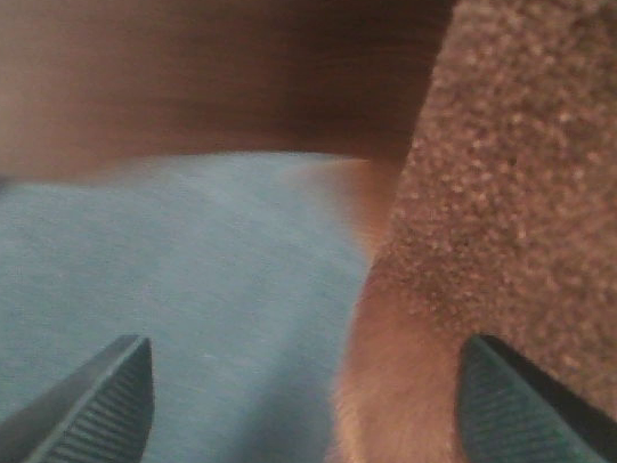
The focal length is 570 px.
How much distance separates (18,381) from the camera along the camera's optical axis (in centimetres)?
27.8

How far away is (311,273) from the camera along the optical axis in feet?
1.263

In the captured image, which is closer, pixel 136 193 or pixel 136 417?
pixel 136 417

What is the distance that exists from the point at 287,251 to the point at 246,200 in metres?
0.047

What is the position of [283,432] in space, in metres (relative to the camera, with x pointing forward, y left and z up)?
(0.316, 0.014, -0.111)

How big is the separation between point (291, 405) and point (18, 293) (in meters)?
0.159

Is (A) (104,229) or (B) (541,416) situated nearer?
(B) (541,416)

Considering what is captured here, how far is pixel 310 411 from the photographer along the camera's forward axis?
0.329 m

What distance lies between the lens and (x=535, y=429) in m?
0.088

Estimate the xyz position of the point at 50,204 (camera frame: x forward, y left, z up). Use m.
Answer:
(0.338, 0.152, 0.016)

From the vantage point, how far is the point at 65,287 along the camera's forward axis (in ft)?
1.028

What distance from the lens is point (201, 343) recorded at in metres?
0.326

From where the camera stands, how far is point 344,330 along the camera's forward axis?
37.0 cm

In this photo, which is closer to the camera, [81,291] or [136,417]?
[136,417]

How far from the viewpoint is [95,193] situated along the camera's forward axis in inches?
13.97

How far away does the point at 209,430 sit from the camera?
0.987 ft

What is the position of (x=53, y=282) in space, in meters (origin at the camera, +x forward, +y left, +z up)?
(0.313, 0.139, -0.028)

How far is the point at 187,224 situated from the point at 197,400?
4.52 inches

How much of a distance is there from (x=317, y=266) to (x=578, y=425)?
0.312m

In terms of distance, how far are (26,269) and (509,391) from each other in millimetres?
283

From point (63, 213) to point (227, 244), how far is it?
9.9cm
